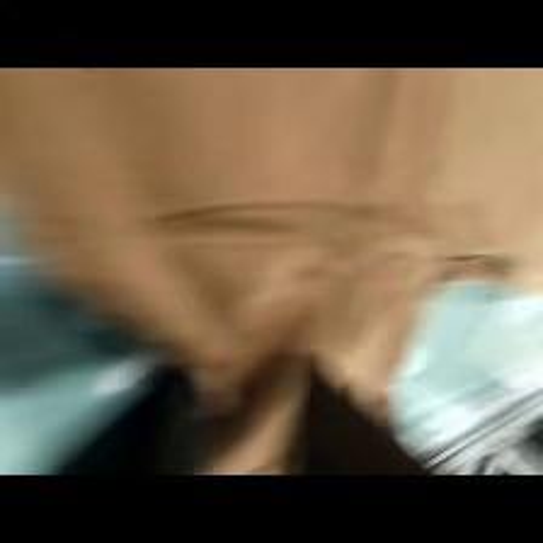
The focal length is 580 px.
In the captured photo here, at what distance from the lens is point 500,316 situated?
36.3 cm

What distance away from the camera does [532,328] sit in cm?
42.5

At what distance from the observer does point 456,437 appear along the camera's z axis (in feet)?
1.50

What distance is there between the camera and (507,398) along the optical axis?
494mm

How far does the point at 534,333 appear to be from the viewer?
43.4cm

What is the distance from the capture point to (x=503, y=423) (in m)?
0.53

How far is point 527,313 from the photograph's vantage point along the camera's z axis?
39.6cm
